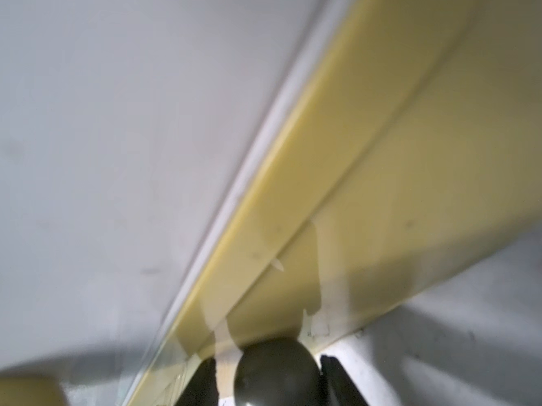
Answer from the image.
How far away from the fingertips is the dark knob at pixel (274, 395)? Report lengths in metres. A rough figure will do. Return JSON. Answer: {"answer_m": 0.02}
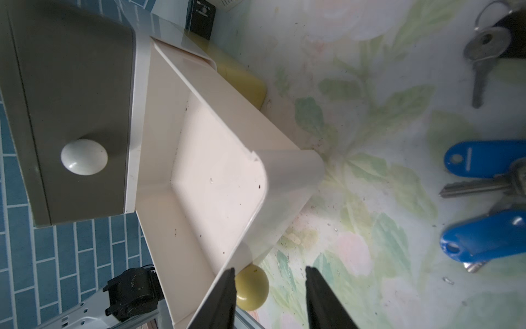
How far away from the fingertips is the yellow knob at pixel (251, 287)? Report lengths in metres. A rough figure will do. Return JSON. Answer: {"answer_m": 0.05}
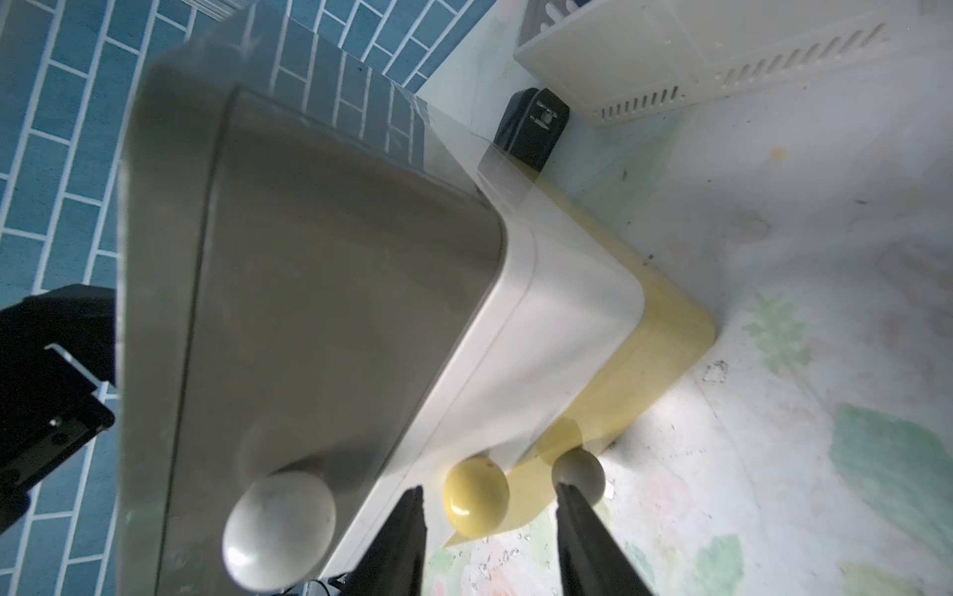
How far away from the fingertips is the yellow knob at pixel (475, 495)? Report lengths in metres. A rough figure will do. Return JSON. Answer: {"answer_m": 0.04}
